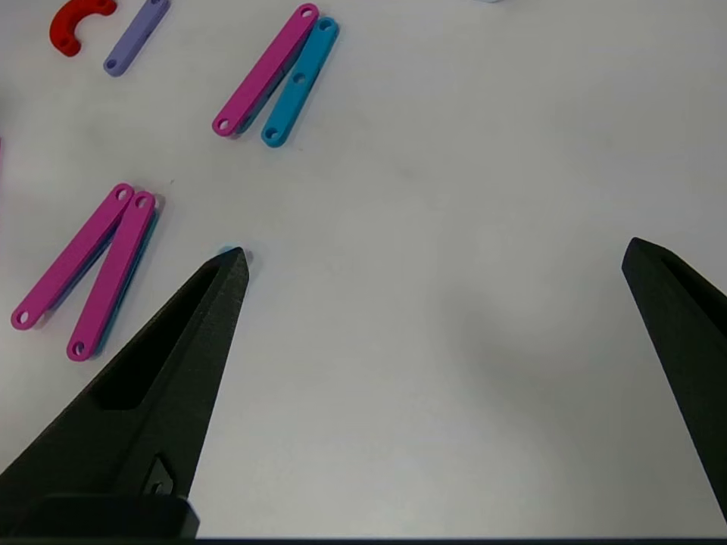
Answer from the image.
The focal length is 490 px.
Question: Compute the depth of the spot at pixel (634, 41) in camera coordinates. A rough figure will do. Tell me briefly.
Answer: Roughly 33 centimetres from the viewpoint.

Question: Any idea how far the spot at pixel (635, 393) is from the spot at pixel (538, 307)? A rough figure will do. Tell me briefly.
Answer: Best guess: 7 centimetres.

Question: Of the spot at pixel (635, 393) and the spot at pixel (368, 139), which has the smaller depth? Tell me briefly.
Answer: Going with the spot at pixel (635, 393).

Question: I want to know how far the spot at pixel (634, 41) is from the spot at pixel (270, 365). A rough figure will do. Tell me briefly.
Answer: approx 34 centimetres

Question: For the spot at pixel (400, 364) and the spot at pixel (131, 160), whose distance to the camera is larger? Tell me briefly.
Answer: The spot at pixel (131, 160).

